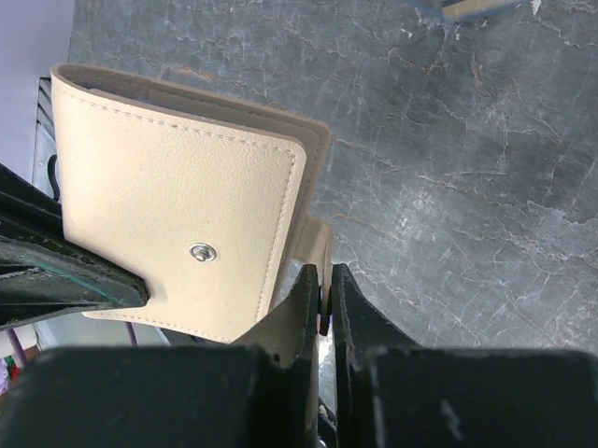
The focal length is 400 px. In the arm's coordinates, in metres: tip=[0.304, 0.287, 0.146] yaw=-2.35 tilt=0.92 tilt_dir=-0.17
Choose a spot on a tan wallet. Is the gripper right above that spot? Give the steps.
Tan wallet: pixel (191, 163)
Going straight down, the gripper lands at: (457, 222)
Error right in the picture ≈ -0.017 m
Error up in the picture ≈ 0.041 m
Picture right, in the arm's axes = (cos(yaw), sin(yaw)) = (cos(-2.35), sin(-2.35)) = (-0.703, -0.711)
Picture up, in the arm's axes = (-sin(yaw), cos(yaw)) = (0.711, -0.703)
Move = error right × picture right + error up × picture up = -0.017 × (-0.703, -0.711) + 0.041 × (0.711, -0.703) = (0.041, -0.017) m
Target = tip + move = (0.304, 0.287) + (0.041, -0.017) = (0.345, 0.270) m
Length of the move = √(0.041² + (-0.017)²) = 0.044 m
Lined up (within 0.02 m)? 0.044 ≥ 0.02, so no
